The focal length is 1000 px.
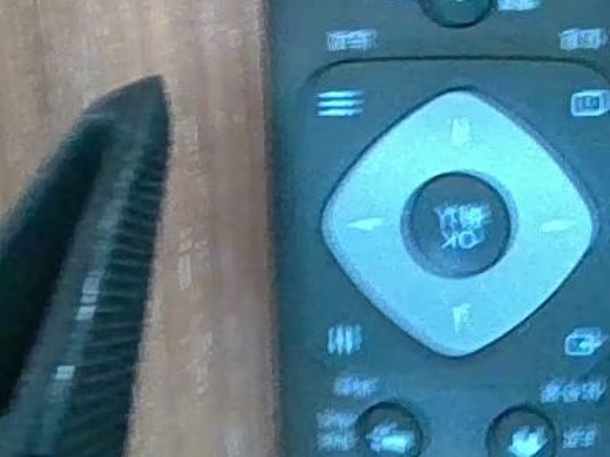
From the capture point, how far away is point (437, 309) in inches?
4.53

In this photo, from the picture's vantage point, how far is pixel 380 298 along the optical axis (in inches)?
4.58

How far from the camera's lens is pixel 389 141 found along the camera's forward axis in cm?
11.3

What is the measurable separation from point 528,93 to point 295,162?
29 mm

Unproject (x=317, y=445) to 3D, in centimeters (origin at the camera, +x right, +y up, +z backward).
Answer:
(0.2, -2.6, -12.5)

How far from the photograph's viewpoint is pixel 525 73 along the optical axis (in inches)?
4.30

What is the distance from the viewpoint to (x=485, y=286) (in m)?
0.11

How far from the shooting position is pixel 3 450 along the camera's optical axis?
75 millimetres

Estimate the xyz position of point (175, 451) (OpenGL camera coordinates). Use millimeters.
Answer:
(-20, -34, -160)

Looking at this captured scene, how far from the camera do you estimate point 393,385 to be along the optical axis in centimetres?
12.0

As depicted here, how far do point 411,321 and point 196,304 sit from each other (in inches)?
1.83

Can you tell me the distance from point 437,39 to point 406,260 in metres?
0.03

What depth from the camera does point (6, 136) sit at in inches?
5.96

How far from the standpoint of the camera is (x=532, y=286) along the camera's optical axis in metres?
0.11

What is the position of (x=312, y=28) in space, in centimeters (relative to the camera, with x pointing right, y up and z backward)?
(0.1, 2.3, -11.4)
